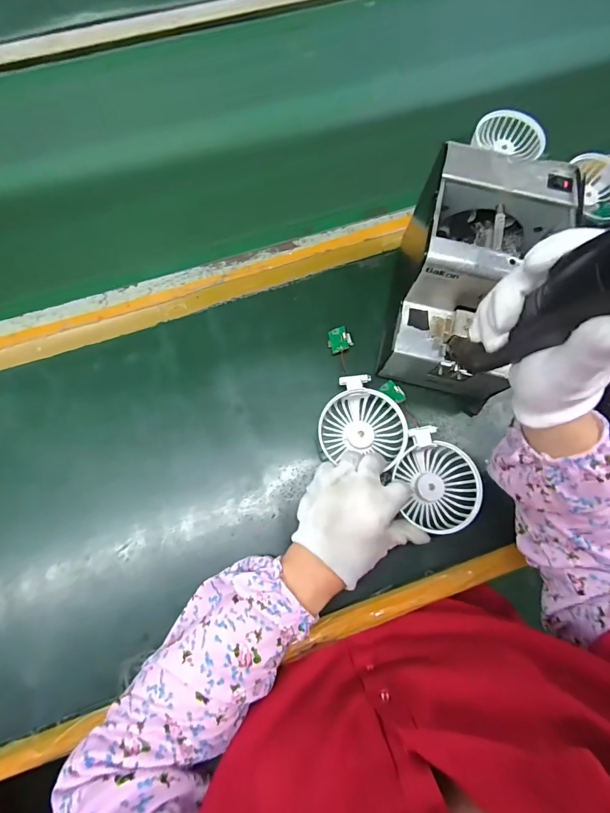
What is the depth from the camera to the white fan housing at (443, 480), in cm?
40.1
